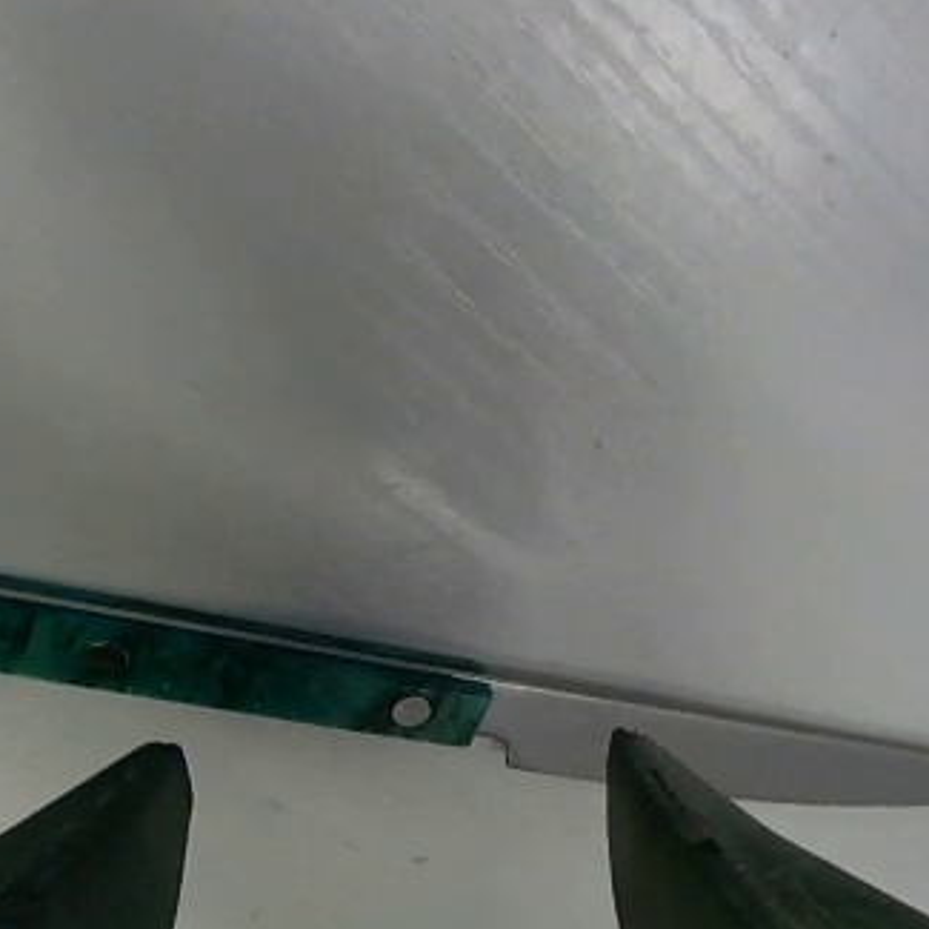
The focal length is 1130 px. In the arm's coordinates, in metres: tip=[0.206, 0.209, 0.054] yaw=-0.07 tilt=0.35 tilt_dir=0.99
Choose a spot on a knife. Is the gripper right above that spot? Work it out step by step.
Knife: pixel (258, 673)
Where the gripper would land: (366, 640)
Error right in the image ≈ -0.017 m
Error up in the image ≈ -0.001 m
Image right, in the arm's axes = (cos(yaw), sin(yaw)) = (cos(-0.07), sin(-0.07)) = (0.998, -0.070)
Image up, in the arm's axes = (-sin(yaw), cos(yaw)) = (0.070, 0.998)
Move = error right × image right + error up × image up = -0.017 × (0.998, -0.070) + (-0.001) × (0.070, 0.998) = (-0.017, 0.000) m
Goal = tip + move = (0.206, 0.209) + (-0.017, 0.000) = (0.189, 0.209) m
Distance to move = √((-0.017)² + 0.000²) = 0.017 m
Lined up (within 0.02 m)? 0.017 < 0.02, so yes
